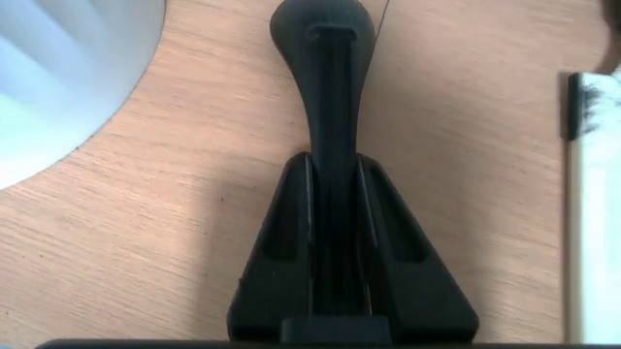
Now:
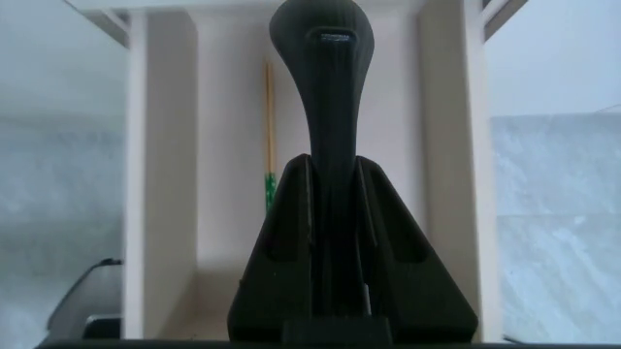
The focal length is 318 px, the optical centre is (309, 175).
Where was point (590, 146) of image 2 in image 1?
out of view
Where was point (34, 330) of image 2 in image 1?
out of view
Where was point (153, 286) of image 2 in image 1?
out of view
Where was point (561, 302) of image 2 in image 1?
out of view
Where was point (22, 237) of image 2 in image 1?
out of view
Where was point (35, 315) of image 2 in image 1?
out of view
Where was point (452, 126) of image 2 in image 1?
out of view
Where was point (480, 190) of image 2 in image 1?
out of view
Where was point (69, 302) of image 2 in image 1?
out of view
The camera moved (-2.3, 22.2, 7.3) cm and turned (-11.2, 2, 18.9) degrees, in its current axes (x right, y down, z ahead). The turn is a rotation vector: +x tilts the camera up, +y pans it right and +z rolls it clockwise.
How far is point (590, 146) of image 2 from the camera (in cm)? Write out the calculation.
Match in image 1: out of view, so can't triangulate
Estimated depth ≈ 76.2 cm
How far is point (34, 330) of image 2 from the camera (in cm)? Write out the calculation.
Match in image 1: out of view, so can't triangulate
Estimated depth ≈ 84.1 cm
